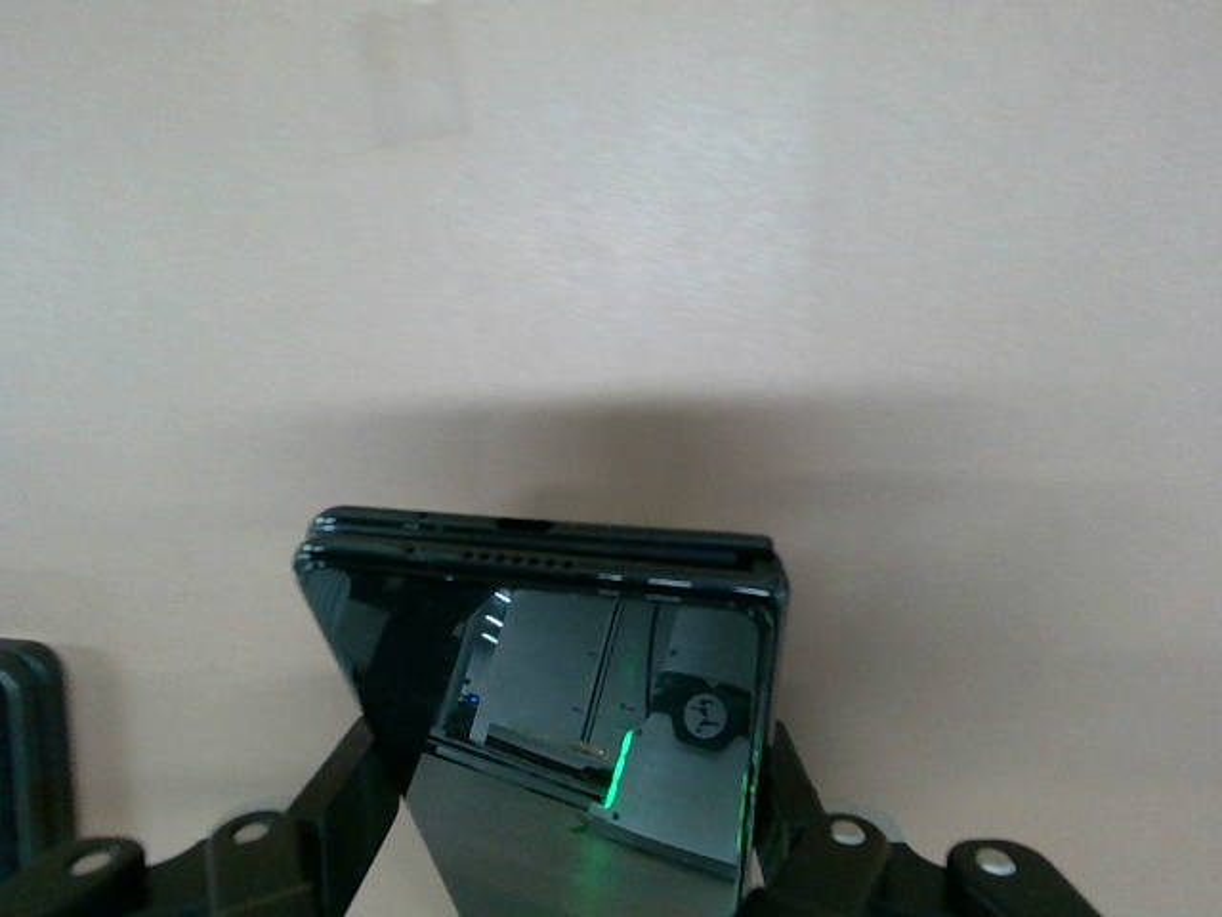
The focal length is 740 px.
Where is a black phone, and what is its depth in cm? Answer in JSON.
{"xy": [554, 669], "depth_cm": 11.1}
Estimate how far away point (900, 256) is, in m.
0.168
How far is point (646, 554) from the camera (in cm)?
10.3
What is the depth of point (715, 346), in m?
0.175
